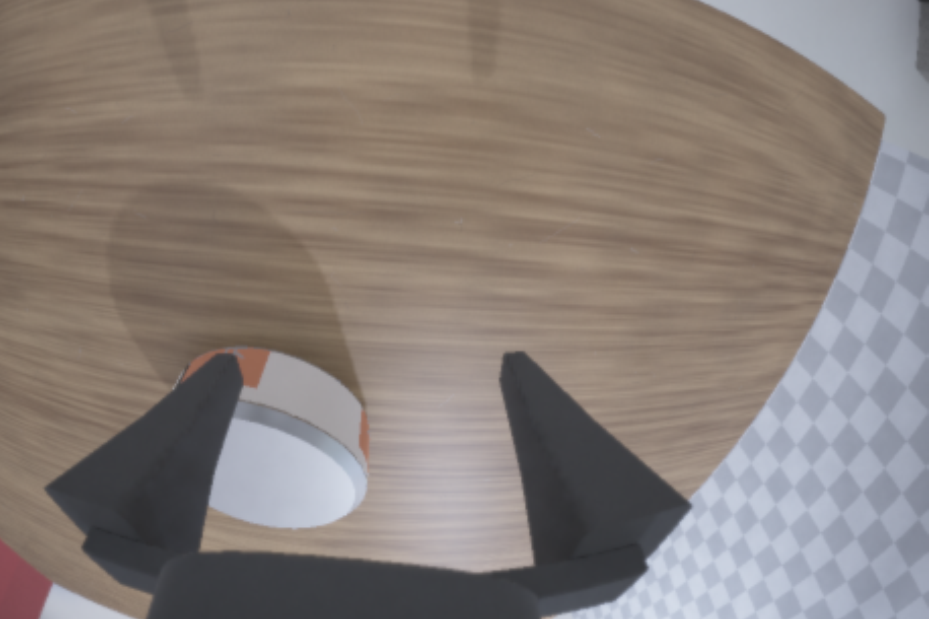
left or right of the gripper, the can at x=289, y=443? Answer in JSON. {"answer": "left"}
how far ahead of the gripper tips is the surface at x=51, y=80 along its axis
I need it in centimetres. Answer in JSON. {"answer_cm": 3.4}
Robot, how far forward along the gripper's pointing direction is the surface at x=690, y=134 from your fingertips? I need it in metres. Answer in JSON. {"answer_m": 0.035}
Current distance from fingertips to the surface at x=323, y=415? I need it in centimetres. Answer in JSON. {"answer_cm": 3.8}
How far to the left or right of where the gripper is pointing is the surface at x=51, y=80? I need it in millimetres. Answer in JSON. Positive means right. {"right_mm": -111}
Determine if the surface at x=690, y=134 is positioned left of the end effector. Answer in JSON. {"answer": false}
